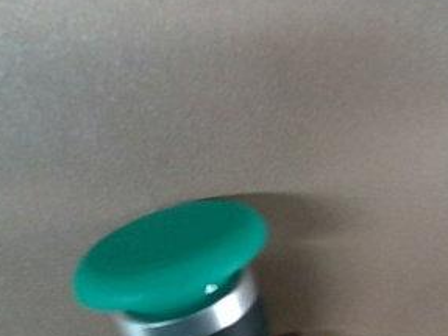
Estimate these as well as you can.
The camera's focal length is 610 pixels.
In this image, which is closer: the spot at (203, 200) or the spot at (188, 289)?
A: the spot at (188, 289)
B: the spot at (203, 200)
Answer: A: the spot at (188, 289)
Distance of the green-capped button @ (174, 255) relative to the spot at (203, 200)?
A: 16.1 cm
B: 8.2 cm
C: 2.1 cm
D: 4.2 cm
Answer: C: 2.1 cm
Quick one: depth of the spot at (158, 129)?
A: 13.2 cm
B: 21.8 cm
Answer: A: 13.2 cm
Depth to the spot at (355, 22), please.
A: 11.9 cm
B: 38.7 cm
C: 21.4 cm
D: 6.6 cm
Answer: A: 11.9 cm
